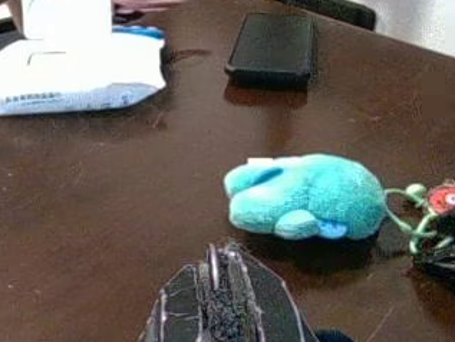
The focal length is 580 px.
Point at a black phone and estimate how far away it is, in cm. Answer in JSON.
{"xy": [271, 55], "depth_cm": 53.9}
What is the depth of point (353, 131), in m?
0.458
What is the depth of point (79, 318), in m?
0.319
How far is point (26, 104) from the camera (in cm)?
49.2
